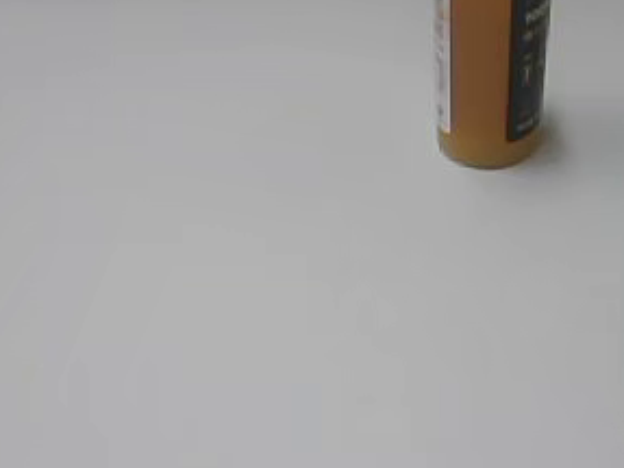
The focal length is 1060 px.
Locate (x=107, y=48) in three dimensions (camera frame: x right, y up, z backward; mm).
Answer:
(-111, 100, -592)

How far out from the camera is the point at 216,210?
19.33 inches

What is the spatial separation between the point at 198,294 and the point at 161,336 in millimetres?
27

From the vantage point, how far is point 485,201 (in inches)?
19.13

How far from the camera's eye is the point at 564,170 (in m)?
0.498

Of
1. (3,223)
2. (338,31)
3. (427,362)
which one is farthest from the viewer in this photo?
(338,31)

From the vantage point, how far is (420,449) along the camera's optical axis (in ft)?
1.273

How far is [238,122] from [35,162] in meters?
0.100

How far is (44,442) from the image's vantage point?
399 millimetres

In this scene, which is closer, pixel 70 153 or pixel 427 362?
pixel 427 362

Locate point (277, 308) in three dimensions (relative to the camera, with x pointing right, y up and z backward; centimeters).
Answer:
(-1.5, -3.1, -44.5)

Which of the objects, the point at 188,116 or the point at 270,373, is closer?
the point at 270,373

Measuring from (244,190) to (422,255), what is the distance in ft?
0.305

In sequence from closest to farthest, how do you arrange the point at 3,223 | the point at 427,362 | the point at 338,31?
the point at 427,362 → the point at 3,223 → the point at 338,31

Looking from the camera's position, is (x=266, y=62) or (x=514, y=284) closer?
(x=514, y=284)

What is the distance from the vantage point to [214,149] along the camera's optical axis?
52.4cm

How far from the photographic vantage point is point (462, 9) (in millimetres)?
451

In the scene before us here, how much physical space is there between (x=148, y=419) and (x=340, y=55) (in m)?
0.250

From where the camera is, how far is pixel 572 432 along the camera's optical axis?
390 millimetres

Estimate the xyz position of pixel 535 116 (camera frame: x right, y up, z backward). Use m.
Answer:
(0.103, 0.053, -0.493)

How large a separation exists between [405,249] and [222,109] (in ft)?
0.448

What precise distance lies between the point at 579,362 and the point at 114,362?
0.185m

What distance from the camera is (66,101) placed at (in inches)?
22.01
